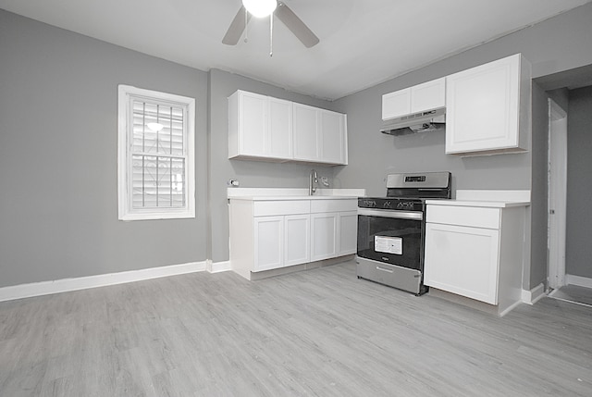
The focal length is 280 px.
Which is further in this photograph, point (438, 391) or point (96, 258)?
point (96, 258)

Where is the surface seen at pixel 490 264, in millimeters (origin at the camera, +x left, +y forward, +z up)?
(-1640, 2350, -553)

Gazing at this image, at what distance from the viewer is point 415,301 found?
8.77 feet

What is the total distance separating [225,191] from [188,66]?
168cm

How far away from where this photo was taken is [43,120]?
276cm

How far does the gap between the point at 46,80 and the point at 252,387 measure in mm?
3385

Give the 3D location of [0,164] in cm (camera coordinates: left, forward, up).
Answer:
(272, 257, 32)

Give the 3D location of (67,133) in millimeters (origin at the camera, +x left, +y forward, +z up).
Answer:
(2345, 2869, 666)

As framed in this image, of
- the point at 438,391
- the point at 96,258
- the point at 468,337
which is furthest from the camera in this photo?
the point at 96,258

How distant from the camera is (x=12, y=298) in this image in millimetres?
2621

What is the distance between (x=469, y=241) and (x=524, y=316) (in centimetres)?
75

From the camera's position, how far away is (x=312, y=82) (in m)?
4.12

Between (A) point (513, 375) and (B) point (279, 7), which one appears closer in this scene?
(A) point (513, 375)

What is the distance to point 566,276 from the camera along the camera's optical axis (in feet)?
10.9

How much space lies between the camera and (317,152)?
428 cm

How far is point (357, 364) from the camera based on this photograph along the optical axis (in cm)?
169

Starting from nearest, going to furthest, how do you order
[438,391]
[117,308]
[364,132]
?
[438,391], [117,308], [364,132]

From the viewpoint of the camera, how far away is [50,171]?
2785 mm

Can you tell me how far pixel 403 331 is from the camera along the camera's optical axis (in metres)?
2.08

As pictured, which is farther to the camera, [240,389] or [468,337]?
[468,337]

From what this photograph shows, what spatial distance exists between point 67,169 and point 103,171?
1.00 ft

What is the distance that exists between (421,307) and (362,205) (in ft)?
4.17

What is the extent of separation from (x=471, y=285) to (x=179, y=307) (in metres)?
2.60
